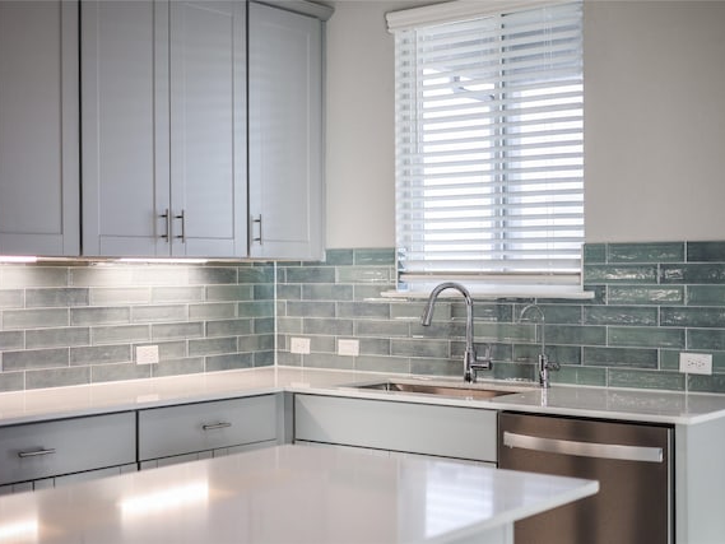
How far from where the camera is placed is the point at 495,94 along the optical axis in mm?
4295

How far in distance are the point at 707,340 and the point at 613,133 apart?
0.84 m

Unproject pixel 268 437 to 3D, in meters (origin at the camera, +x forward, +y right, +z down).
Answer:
(3.96, -0.35, 0.62)

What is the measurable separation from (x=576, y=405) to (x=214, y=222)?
5.25ft

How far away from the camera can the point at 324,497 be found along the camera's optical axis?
2.04 meters

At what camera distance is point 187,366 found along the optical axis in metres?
4.54

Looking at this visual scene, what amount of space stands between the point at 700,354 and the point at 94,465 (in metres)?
2.10

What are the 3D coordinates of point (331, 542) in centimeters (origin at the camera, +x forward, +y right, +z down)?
(171, -5, 44)

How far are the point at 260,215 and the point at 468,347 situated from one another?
1.01 metres

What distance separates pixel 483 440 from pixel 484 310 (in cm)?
82

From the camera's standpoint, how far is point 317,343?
15.7 ft

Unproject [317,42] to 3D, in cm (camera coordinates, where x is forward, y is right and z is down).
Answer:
(467, -20, -101)

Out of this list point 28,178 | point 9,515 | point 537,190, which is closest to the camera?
point 9,515

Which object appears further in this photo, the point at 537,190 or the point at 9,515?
the point at 537,190

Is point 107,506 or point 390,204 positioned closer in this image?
point 107,506

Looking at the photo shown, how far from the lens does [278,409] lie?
4013mm

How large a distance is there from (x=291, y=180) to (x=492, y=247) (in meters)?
0.91

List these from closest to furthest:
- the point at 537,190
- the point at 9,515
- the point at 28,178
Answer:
the point at 9,515
the point at 28,178
the point at 537,190

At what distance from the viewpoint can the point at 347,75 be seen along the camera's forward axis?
467 centimetres

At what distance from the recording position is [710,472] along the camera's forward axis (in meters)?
3.27

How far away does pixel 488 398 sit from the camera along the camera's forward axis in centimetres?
404

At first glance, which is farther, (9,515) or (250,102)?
(250,102)

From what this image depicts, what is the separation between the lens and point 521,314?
13.6ft
